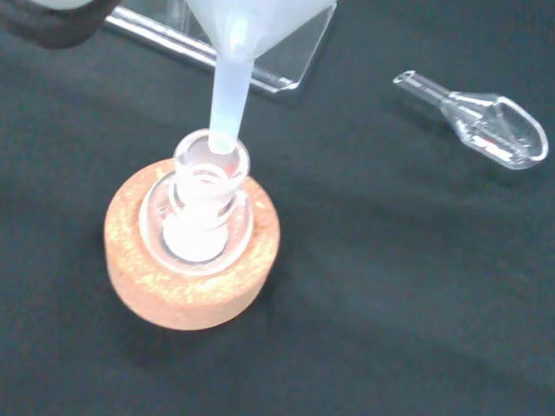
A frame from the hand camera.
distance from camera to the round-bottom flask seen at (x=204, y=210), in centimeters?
21.8 centimeters
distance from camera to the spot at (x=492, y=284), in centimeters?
30.8 centimeters
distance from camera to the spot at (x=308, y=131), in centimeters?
33.7 centimeters
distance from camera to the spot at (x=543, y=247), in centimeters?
33.1 centimeters
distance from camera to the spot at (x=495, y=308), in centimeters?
30.0 centimeters
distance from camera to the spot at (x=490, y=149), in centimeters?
35.7 centimeters
